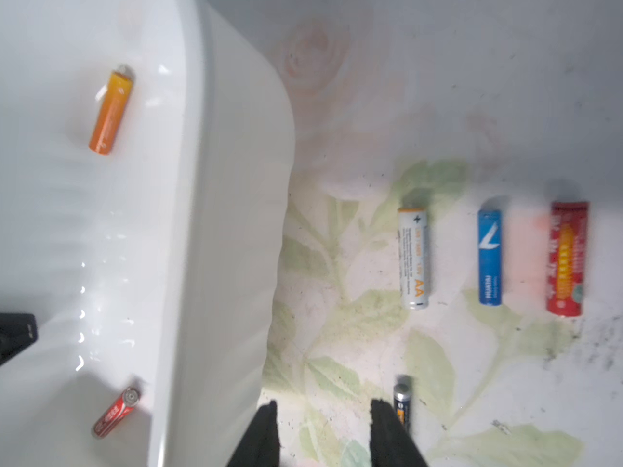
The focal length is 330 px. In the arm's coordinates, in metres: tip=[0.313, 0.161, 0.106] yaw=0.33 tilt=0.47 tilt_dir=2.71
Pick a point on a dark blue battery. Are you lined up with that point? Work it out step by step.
Dark blue battery: pixel (490, 217)
Spot straight below the gripper: (373, 304)
Gap right in the picture ≈ 0.052 m
Gap up in the picture ≈ 0.048 m
Picture right, in the arm's axes = (cos(yaw), sin(yaw)) = (cos(0.33), sin(0.33)) = (0.946, 0.324)
Picture up, in the arm's axes = (-sin(yaw), cos(yaw)) = (-0.324, 0.946)
Move = gap right × picture right + gap up × picture up = 0.052 × (0.946, 0.324) + 0.048 × (-0.324, 0.946) = (0.034, 0.062) m
Goal = tip + move = (0.313, 0.161) + (0.034, 0.062) = (0.347, 0.223) m
Length of the move = √(0.034² + 0.062²) = 0.071 m
Lined up (within 0.02 m)? 0.071 ≥ 0.02, so no
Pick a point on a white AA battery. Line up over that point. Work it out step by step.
White AA battery: pixel (413, 217)
Spot straight below the gripper: (373, 304)
Gap right in the picture ≈ 0.019 m
Gap up in the picture ≈ 0.047 m
Picture right, in the arm's axes = (cos(yaw), sin(yaw)) = (cos(0.33), sin(0.33)) = (0.946, 0.324)
Picture up, in the arm's axes = (-sin(yaw), cos(yaw)) = (-0.324, 0.946)
Move = gap right × picture right + gap up × picture up = 0.019 × (0.946, 0.324) + 0.047 × (-0.324, 0.946) = (0.003, 0.051) m
Goal = tip + move = (0.313, 0.161) + (0.003, 0.051) = (0.316, 0.212) m
Length of the move = √(0.003² + 0.051²) = 0.051 m
Lined up already (within 0.02 m)? 0.051 ≥ 0.02, so no
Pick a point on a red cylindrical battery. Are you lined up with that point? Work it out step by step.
Red cylindrical battery: pixel (570, 214)
Spot straight below the gripper: (373, 304)
Gap right in the picture ≈ 0.083 m
Gap up in the picture ≈ 0.051 m
Picture right, in the arm's axes = (cos(yaw), sin(yaw)) = (cos(0.33), sin(0.33)) = (0.946, 0.324)
Picture up, in the arm's axes = (-sin(yaw), cos(yaw)) = (-0.324, 0.946)
Move = gap right × picture right + gap up × picture up = 0.083 × (0.946, 0.324) + 0.051 × (-0.324, 0.946) = (0.062, 0.075) m
Goal = tip + move = (0.313, 0.161) + (0.062, 0.075) = (0.375, 0.236) m
Length of the move = √(0.062² + 0.075²) = 0.097 m
Lined up (within 0.02 m)? 0.097 ≥ 0.02, so no
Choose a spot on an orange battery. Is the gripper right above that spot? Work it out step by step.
Orange battery: pixel (120, 79)
Spot straight below the gripper: (373, 304)
Gap right in the picture ≈ -0.147 m
Gap up in the picture ≈ 0.117 m
Picture right, in the arm's axes = (cos(yaw), sin(yaw)) = (cos(0.33), sin(0.33)) = (0.946, 0.324)
Picture up, in the arm's axes = (-sin(yaw), cos(yaw)) = (-0.324, 0.946)
Move = gap right × picture right + gap up × picture up = -0.147 × (0.946, 0.324) + 0.117 × (-0.324, 0.946) = (-0.177, 0.063) m
Goal = tip + move = (0.313, 0.161) + (-0.177, 0.063) = (0.136, 0.224) m
Length of the move = √((-0.177)² + 0.063²) = 0.188 m
Lined up (within 0.02 m)? 0.188 ≥ 0.02, so no
